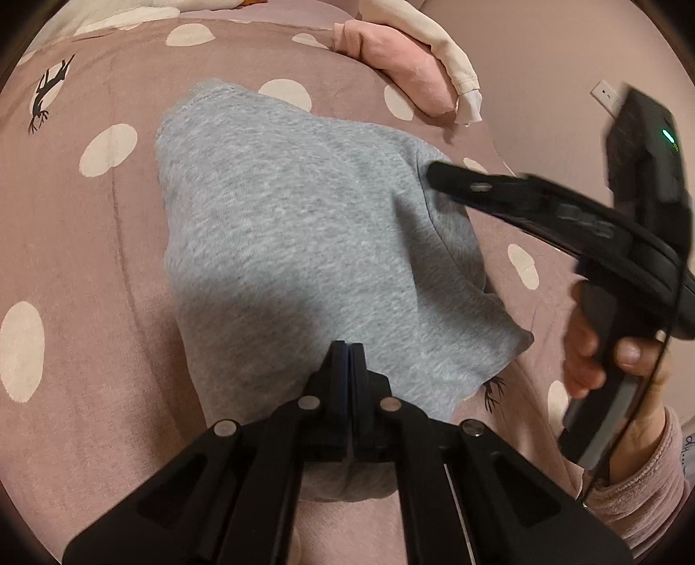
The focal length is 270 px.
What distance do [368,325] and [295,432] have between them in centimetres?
6.9

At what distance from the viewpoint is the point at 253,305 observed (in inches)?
3.89

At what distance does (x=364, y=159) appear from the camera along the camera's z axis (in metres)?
0.169

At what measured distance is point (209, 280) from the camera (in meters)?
0.098

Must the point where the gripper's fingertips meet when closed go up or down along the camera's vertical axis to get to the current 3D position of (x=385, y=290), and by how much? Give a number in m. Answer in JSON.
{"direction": "up", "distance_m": 0.032}

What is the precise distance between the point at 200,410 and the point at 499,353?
197 mm

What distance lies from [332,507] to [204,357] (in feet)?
0.349

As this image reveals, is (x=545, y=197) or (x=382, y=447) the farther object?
(x=545, y=197)

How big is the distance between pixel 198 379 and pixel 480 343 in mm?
174

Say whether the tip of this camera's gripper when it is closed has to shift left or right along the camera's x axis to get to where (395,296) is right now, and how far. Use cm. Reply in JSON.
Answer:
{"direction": "right", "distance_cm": 2.5}

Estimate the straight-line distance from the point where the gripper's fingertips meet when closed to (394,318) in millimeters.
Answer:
30

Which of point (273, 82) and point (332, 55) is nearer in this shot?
point (273, 82)

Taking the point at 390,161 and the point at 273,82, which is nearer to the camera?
the point at 390,161

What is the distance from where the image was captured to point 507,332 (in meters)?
0.172

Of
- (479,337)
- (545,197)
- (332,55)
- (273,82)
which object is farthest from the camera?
(332,55)

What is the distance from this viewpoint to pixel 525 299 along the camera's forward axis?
0.265 m

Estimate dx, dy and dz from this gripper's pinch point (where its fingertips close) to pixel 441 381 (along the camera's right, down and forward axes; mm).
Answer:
(59, 27, 23)

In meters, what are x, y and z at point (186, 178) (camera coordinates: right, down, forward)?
(-0.082, -0.053, 0.110)

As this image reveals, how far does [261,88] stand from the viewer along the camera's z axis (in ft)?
0.757

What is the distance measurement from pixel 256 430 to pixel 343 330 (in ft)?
0.194

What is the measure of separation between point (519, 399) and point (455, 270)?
0.145m

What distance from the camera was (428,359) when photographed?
0.154 m

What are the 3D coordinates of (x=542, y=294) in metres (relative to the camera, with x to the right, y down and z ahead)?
(0.262, 0.014, 0.289)

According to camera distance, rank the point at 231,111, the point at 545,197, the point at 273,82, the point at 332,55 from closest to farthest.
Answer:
the point at 545,197 < the point at 231,111 < the point at 273,82 < the point at 332,55

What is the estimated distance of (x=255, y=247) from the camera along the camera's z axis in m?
0.102

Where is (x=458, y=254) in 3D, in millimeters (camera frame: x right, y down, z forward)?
(81, -21, 183)

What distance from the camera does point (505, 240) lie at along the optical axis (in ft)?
1.003
